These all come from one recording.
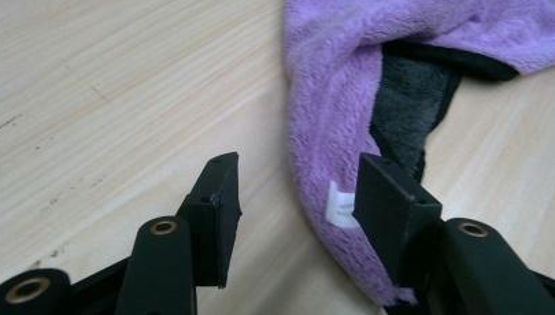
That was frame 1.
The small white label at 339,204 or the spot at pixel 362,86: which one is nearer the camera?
That would be the small white label at 339,204.
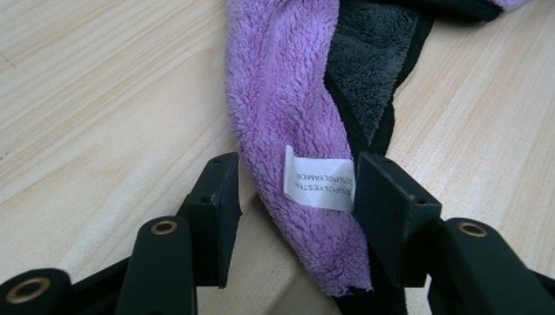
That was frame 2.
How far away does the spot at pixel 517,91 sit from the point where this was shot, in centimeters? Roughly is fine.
I'd estimate 16 cm.
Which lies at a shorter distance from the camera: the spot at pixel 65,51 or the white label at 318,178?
Should be the white label at 318,178.
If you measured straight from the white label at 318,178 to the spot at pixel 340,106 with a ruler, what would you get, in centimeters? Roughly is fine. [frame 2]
About 4 cm, straight-line.
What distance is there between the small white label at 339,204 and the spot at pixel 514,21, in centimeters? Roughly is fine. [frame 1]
Somewhere around 21 cm.
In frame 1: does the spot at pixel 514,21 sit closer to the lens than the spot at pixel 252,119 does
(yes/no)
no
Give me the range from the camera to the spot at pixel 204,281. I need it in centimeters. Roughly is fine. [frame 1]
8 cm or so.
